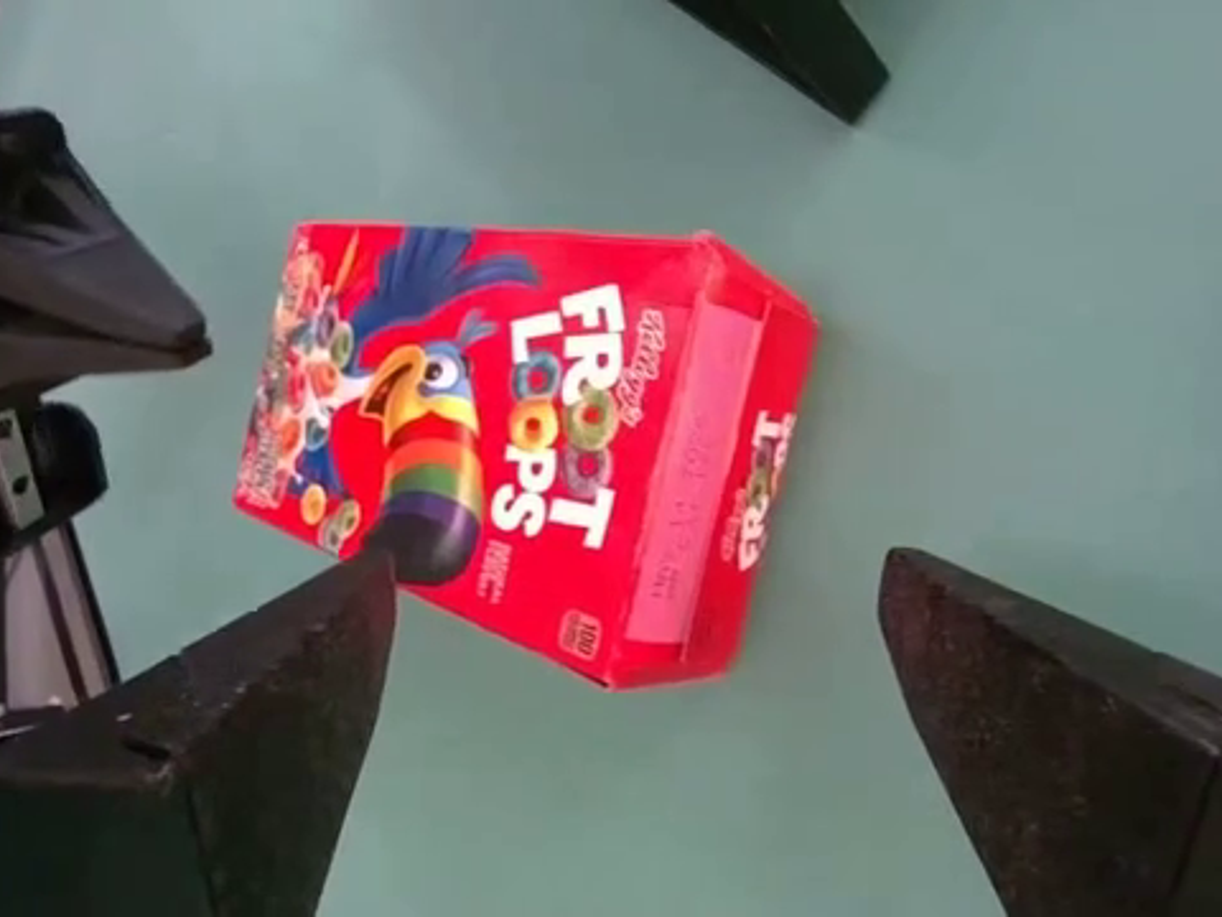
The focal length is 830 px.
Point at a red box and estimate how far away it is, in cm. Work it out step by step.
Position in the image: (523, 419)
Endpoints: (471, 617), (567, 232)
Apparent size = sqrt((567 - 471)^2 + (617 - 232)^2) = 397 px
Real size: about 7.5 cm
Depth = focal length * real size / apparent size = 830 * 7.5 / 397 = 15.7 cm
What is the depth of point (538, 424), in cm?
15.4
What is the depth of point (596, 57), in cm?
21.2
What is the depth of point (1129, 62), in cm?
13.6
